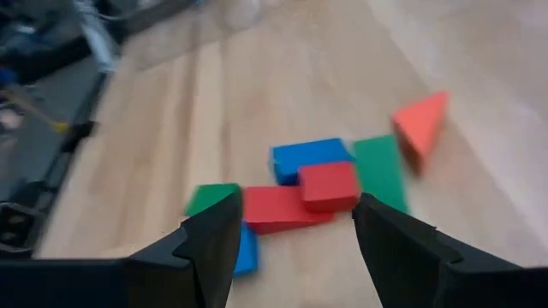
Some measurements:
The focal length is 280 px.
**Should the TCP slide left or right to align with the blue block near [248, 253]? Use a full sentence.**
Horizontally, the blue block near [248, 253] is offset from the gripper to the left.

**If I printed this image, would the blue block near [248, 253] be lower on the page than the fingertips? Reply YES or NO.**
YES.

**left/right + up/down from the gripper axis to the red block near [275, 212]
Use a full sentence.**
To line the gripper up with the red block near [275, 212] in its own frame, it should move 10 mm left and 53 mm down.

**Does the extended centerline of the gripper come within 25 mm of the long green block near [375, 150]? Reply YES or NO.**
NO

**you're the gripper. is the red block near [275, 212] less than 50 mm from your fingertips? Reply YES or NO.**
NO

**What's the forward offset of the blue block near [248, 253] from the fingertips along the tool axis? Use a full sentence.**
Along the tool axis, the blue block near [248, 253] sits beyond the tool tip by 56 mm.

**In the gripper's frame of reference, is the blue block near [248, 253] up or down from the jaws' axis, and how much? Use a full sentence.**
In the wrist camera image, the vertical offset of the blue block near [248, 253] from the gripper's pointing line is 72 mm down.

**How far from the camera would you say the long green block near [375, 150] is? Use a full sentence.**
The long green block near [375, 150] sits 192 mm from the camera.

